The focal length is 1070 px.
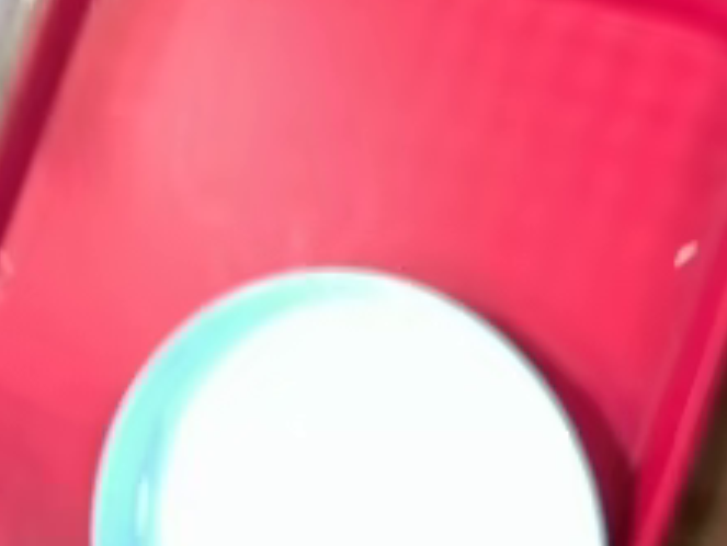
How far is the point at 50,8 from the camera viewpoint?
1.454 ft

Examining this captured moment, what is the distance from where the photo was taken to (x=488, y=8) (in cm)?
38.7

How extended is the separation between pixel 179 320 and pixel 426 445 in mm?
109

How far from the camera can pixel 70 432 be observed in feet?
1.415

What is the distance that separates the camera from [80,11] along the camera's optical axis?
448 millimetres

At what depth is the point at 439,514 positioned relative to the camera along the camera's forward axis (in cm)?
37.6

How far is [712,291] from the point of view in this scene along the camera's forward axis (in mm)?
349

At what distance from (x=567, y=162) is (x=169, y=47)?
0.171 meters

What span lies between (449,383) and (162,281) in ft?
0.403

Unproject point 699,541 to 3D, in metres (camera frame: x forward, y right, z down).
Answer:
(0.349, 0.104, 0.083)

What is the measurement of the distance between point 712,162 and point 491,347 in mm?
95

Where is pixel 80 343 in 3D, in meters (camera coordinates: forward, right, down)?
(0.433, -0.116, 0.028)

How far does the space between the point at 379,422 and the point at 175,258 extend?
4.15 inches

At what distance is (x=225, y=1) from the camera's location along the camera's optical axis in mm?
425

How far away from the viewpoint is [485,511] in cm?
37.1

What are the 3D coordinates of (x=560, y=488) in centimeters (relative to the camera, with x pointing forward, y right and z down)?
(36.2, 6.4, 7.0)

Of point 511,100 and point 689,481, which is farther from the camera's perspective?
point 511,100

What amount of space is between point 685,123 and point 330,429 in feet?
0.534

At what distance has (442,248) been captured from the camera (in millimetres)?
385
